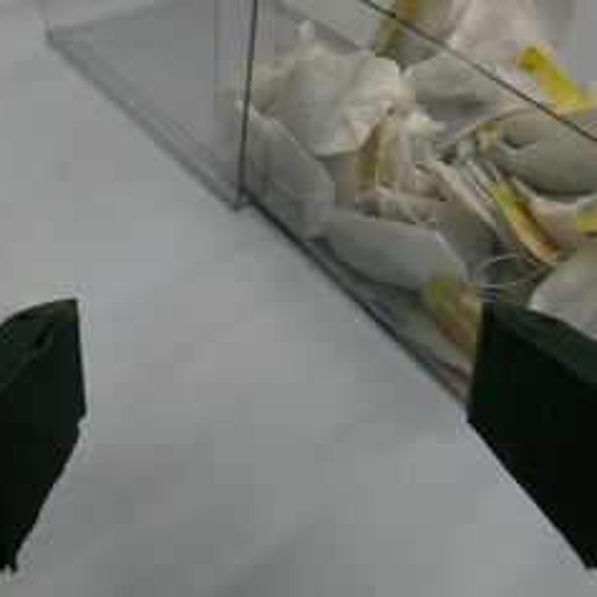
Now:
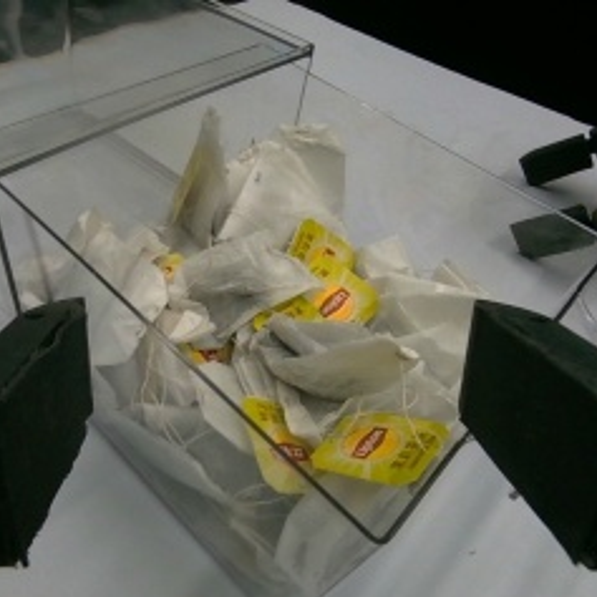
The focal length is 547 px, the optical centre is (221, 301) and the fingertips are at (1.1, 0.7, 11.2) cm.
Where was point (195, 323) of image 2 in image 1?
[423, 122]
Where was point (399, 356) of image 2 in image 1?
out of view
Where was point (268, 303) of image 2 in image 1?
[496, 113]
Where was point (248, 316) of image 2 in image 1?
[472, 126]
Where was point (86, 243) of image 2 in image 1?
[304, 54]
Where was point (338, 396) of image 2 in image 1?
[586, 188]
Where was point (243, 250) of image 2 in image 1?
[476, 56]
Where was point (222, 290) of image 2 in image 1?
[451, 95]
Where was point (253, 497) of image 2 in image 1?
[492, 275]
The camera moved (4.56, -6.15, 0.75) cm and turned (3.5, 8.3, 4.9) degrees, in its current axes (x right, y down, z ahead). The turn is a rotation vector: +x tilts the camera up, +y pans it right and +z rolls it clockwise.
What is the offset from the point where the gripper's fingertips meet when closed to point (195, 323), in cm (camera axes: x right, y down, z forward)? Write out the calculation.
Match in image 1: (423, 122)
Lens distortion: small
Without the rotation = (423, 122) rotated by (-3.5, -8.3, -4.9) degrees = (321, 152)
Shift in y = 152 - 323 = -171 px
Pixels from centre = 152 - 301 = -149 px
Depth = (focal length * move down - pixels from centre * move ahead) / shift = (547 * (-6.15) - (-149) * 0.75) / (-171) = (-3364.05 - (-111.75)) / (-171) = -3252.3 / (-171) = 19.0 cm
Right of the camera = (x - centre x) * depth / focal length = (195 - 221) * 19.0 / 547 = -0.9 cm
Down from the camera = (y - centre y) * depth / focal length = (323 - 301) * 19.0 / 547 = 0.8 cm
From the fingertips = (right, down, depth) - fingertips = (-0.9, 0.8, 19.0) - (1.1, 0.7, 11.2) = (-2.0, 0.1, 7.8) cm
If I closed now, would that point be between the fingertips? no
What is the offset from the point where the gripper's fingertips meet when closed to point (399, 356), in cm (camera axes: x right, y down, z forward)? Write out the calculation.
Match in image 1: out of view, so can't triangulate
Depth ~ 15.1 cm
Right of the camera = (x - centre x) * depth / focal length = (399 - 221) * 15.1 / 547 = 4.9 cm
Down from the camera = (y - centre y) * depth / focal length = (356 - 301) * 15.1 / 547 = 1.5 cm
From the fingertips = (right, down, depth) - fingertips = (4.9, 1.5, 15.1) - (1.1, 0.7, 11.2) = (3.8, 0.8, 3.9) cm
If I closed now, would that point be between the fingertips? no
